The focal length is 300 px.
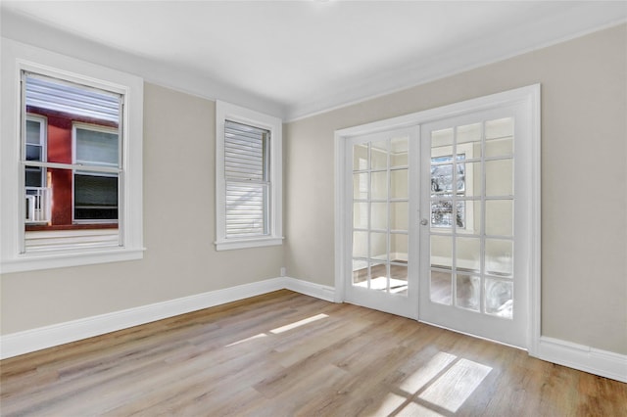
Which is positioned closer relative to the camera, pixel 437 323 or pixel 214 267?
pixel 437 323

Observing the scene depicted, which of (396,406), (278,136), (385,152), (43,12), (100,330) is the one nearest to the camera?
(396,406)

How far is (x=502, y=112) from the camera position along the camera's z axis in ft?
8.72

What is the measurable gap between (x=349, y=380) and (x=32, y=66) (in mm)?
3490

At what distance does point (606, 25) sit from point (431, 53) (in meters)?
1.22

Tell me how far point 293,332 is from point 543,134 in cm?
272

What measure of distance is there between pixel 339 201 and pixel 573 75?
2.41 m

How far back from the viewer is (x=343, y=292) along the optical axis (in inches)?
150

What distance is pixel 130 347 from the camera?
8.38 feet

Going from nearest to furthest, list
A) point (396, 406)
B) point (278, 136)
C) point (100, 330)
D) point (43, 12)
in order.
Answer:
point (396, 406), point (43, 12), point (100, 330), point (278, 136)

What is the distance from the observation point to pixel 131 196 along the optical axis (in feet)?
9.86

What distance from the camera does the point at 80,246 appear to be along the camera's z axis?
9.01 ft

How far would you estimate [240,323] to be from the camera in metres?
3.11

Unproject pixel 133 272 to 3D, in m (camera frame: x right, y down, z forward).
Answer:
(-1.79, 0.64, 3.03)

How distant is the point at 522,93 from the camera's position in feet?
8.15

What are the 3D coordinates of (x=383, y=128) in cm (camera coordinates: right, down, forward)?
(79, -90, 343)

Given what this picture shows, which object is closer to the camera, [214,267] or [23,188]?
[23,188]

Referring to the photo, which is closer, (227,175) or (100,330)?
(100,330)

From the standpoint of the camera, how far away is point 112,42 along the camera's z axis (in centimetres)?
276

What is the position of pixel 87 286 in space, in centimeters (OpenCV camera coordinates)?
(-205, 71, 275)

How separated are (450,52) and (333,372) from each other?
116 inches

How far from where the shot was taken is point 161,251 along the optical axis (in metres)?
3.23

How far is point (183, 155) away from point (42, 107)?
1212 millimetres
